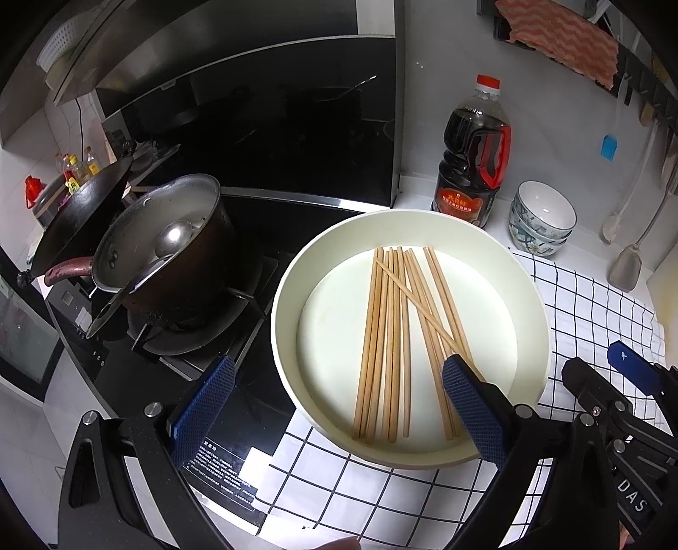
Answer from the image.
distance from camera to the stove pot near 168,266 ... 0.20 m.
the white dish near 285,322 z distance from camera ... 0.26 m.
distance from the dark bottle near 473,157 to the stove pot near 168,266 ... 0.38 m.
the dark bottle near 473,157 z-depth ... 0.29 m.
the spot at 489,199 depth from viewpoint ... 0.33 m.
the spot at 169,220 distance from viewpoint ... 0.32 m.
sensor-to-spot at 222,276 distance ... 0.28 m.
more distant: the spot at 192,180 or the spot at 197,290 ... The spot at 192,180.
